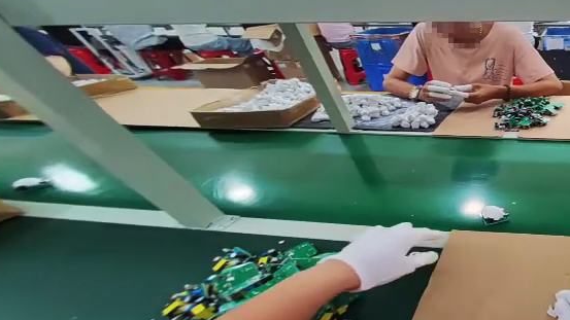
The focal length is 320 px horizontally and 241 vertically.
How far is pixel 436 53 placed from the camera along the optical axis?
1.120 metres

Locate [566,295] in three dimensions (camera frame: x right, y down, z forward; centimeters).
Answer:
(27.1, 21.6, 28.0)

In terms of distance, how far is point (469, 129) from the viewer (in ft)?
2.610

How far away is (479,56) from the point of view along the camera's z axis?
1.024 metres

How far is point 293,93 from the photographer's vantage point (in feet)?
4.516

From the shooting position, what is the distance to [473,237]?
42.2cm

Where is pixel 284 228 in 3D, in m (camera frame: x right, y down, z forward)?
(-0.009, 0.141, 0.621)

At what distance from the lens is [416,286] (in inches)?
16.86

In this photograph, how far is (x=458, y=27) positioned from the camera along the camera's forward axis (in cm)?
94.5

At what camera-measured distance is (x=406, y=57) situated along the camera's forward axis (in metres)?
1.194

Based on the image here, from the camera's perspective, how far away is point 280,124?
48.20 inches
